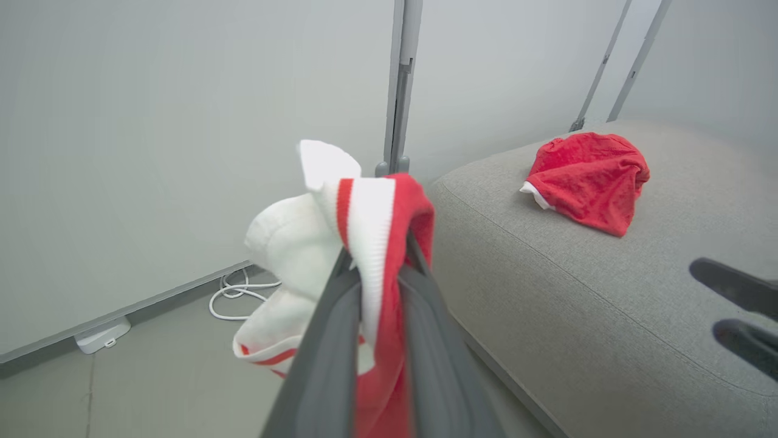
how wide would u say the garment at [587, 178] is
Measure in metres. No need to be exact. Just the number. 0.16
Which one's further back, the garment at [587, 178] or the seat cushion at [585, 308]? garment
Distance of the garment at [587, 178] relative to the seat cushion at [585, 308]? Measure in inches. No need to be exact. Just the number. 7
